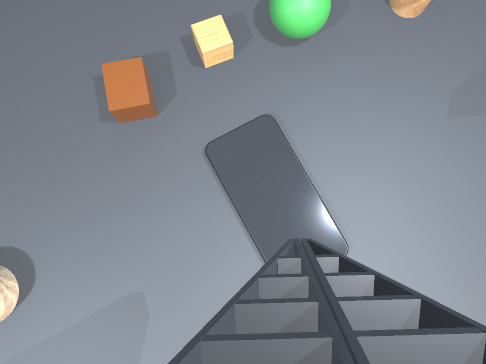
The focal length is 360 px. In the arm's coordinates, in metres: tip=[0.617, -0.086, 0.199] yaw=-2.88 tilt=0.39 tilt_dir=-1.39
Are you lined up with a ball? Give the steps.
Ball: pixel (299, 16)
Spot straight below the gripper: (266, 252)
Error right in the picture ≈ 0.033 m
Error up in the picture ≈ 0.202 m
Picture right, in the arm's axes = (cos(yaw), sin(yaw)) = (cos(-2.88), sin(-2.88)) = (-0.966, -0.259)
Picture up, in the arm's axes = (-sin(yaw), cos(yaw)) = (0.259, -0.966)
Move = error right × picture right + error up × picture up = 0.033 × (-0.966, -0.259) + 0.202 × (0.259, -0.966) = (0.020, -0.204) m
New position = tip + move = (0.617, -0.086) + (0.020, -0.204) = (0.637, -0.290) m
Distance to move = √(0.020² + (-0.204)²) = 0.205 m
Lined up (within 0.02 m)? 0.205 ≥ 0.02, so no
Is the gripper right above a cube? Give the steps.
Cube: pixel (213, 41)
Spot straight below the gripper: (266, 252)
Error right in the picture ≈ -0.043 m
Error up in the picture ≈ 0.188 m
Picture right, in the arm's axes = (cos(yaw), sin(yaw)) = (cos(-2.88), sin(-2.88)) = (-0.966, -0.259)
Picture up, in the arm's axes = (-sin(yaw), cos(yaw)) = (0.259, -0.966)
Move = error right × picture right + error up × picture up = -0.043 × (-0.966, -0.259) + 0.188 × (0.259, -0.966) = (0.090, -0.170) m
New position = tip + move = (0.617, -0.086) + (0.090, -0.170) = (0.707, -0.256) m
Distance to move = √(0.090² + (-0.170)²) = 0.192 m
Lined up (within 0.02 m)? 0.192 ≥ 0.02, so no
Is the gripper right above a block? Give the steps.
Block: pixel (129, 90)
Spot straight below the gripper: (266, 252)
Error right in the picture ≈ -0.116 m
Error up in the picture ≈ 0.143 m
Picture right, in the arm's axes = (cos(yaw), sin(yaw)) = (cos(-2.88), sin(-2.88)) = (-0.966, -0.259)
Picture up, in the arm's axes = (-sin(yaw), cos(yaw)) = (0.259, -0.966)
Move = error right × picture right + error up × picture up = -0.116 × (-0.966, -0.259) + 0.143 × (0.259, -0.966) = (0.149, -0.108) m
New position = tip + move = (0.617, -0.086) + (0.149, -0.108) = (0.766, -0.194) m
Distance to move = √(0.149² + (-0.108)²) = 0.184 m
Lined up (within 0.02 m)? 0.184 ≥ 0.02, so no
